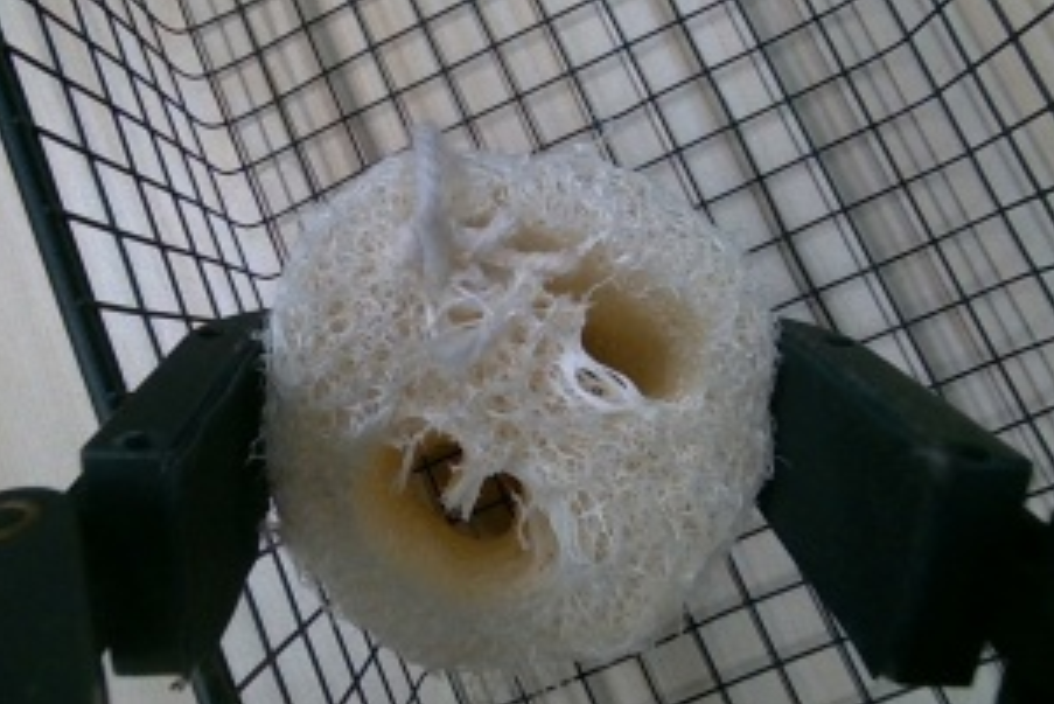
Find the true width of the pale loofah sponge at [523, 323]. Give it in centimetres. Leave out the unit.

4.8

please estimate depth for the pale loofah sponge at [523, 323]
Give it in centimetres. Leave out the unit.

7.0

